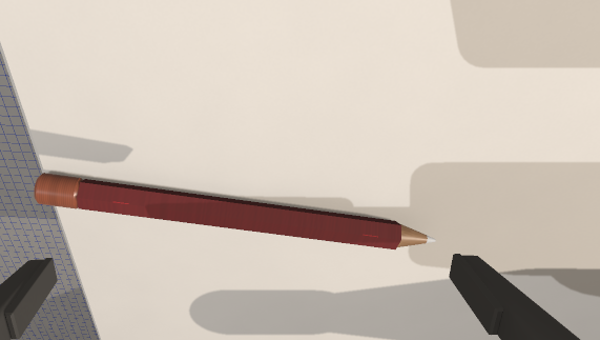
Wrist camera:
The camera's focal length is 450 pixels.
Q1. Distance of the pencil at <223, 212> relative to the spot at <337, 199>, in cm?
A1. It's about 4.0cm.

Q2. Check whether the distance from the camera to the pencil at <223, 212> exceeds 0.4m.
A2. No.

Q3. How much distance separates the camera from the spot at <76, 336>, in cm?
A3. The depth is 183.7cm.

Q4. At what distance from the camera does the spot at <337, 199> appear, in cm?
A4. Looks like 16.1cm.

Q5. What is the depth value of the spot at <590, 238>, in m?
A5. Somewhere near 0.182m.

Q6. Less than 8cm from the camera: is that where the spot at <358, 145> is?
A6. No.

